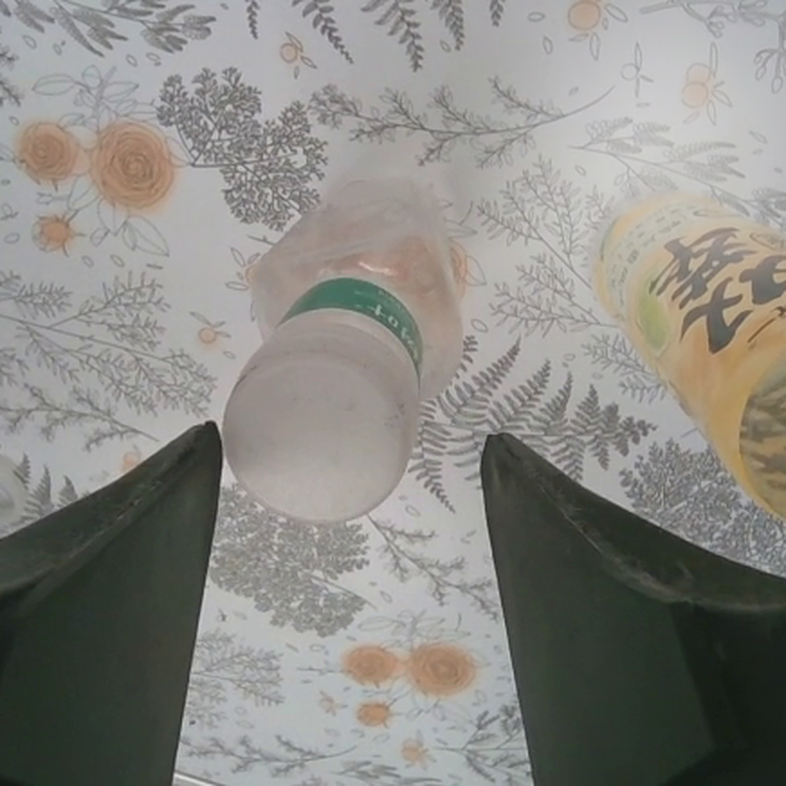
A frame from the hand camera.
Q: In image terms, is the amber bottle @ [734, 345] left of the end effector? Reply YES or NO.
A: NO
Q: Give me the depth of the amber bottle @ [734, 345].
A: The range from the camera to the amber bottle @ [734, 345] is 6.9 inches.
